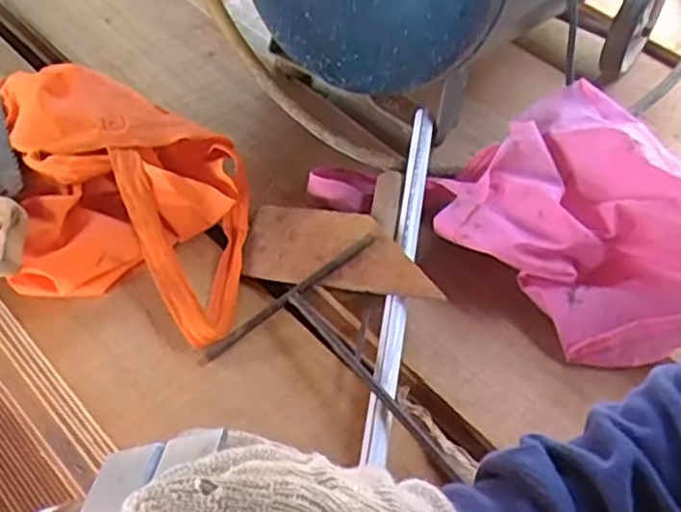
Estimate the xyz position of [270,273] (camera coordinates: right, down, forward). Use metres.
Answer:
(-0.065, 0.017, 0.665)

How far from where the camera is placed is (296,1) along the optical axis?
0.704 meters

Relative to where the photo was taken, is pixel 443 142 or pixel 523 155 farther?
pixel 443 142

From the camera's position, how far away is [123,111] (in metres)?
0.721

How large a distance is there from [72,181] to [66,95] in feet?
0.347

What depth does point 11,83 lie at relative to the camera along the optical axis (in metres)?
0.741

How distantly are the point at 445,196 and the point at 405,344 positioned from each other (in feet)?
0.545

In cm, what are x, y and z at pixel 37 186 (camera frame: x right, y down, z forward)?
(-28.0, -6.5, 66.3)

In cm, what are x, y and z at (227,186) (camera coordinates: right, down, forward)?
(-10.9, -6.7, 69.0)

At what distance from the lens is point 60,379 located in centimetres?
59.8

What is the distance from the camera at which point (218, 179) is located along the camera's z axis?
69.3cm

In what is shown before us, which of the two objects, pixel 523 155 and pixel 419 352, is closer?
pixel 419 352

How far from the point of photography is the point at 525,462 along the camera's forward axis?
12.74 inches

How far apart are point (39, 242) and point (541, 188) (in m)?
0.452

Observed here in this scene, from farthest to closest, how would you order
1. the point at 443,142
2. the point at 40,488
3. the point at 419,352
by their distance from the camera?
the point at 443,142, the point at 40,488, the point at 419,352

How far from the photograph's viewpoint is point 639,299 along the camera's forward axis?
1.974 ft

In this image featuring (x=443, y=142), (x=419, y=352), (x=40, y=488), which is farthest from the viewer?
(x=443, y=142)

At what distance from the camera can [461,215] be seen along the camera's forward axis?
67.5 cm

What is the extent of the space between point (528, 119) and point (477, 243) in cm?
16.0

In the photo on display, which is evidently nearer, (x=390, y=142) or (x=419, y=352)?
(x=419, y=352)

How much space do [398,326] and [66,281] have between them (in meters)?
0.288

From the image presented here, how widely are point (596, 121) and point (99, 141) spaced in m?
0.486

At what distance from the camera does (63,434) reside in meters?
0.634
